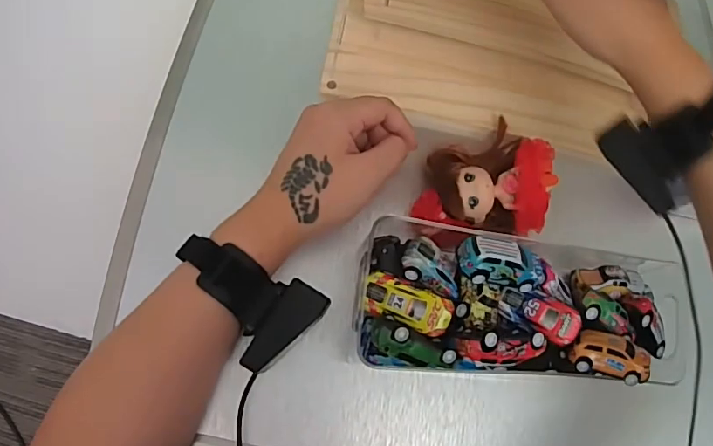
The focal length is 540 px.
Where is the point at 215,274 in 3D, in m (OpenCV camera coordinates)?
(-0.087, 0.032, 0.324)

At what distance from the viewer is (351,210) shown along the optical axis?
0.352m

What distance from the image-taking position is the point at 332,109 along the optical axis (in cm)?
35.1

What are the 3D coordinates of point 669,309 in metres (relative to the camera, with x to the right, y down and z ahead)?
(0.253, 0.072, 0.378)

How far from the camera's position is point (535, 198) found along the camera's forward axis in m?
0.385

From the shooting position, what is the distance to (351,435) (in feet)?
1.207

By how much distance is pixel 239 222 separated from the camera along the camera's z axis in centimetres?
34.6

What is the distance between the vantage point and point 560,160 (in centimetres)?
44.5

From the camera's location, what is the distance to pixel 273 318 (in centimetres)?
34.5

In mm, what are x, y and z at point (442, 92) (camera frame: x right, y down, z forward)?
(72, -108, 431)

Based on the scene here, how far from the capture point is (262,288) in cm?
34.6

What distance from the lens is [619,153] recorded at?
1.074 ft
